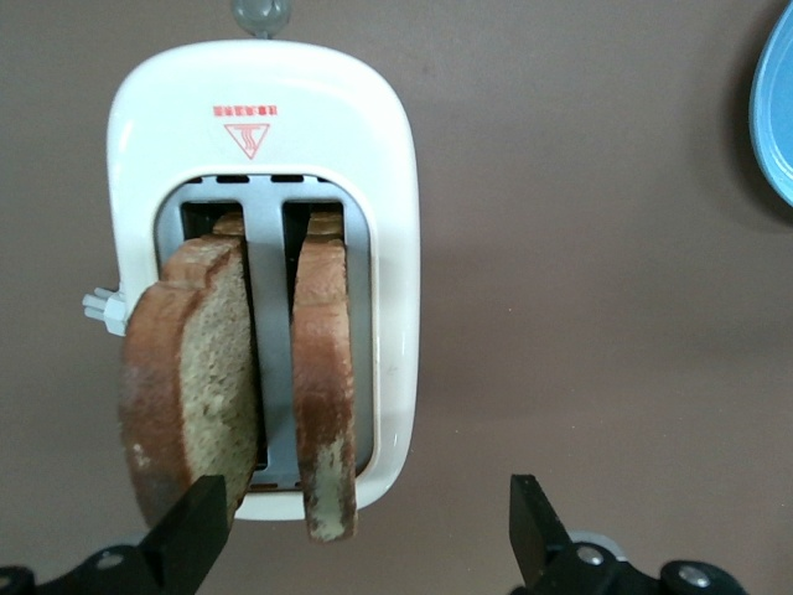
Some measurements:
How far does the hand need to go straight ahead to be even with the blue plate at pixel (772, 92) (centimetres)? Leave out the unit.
18.9
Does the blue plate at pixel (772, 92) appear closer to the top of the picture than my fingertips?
yes
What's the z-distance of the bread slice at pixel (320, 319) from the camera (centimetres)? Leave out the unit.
15.0
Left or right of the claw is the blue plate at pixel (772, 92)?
right
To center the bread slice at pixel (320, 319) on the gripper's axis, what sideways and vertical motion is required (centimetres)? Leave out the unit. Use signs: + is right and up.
[-1.5, 5.8]
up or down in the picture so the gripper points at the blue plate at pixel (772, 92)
up
